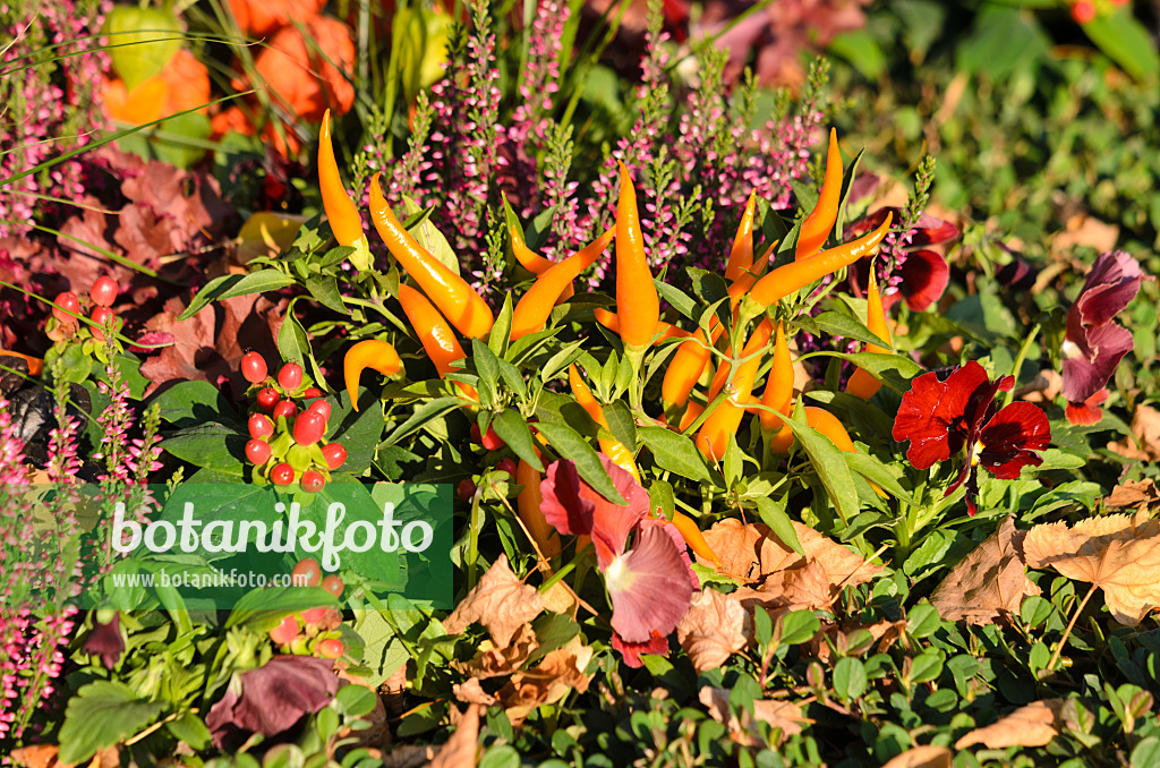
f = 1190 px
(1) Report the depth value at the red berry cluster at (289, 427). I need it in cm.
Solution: It's 37.0cm away.
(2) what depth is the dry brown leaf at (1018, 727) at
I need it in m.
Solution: Maybe 0.339m.
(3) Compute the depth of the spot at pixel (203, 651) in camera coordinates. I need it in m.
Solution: 0.356m, roughly.
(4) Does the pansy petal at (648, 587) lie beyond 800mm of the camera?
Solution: No
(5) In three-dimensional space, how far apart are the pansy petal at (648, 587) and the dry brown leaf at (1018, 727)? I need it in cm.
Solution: approx 11.3cm
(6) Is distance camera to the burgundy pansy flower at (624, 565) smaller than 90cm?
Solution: Yes
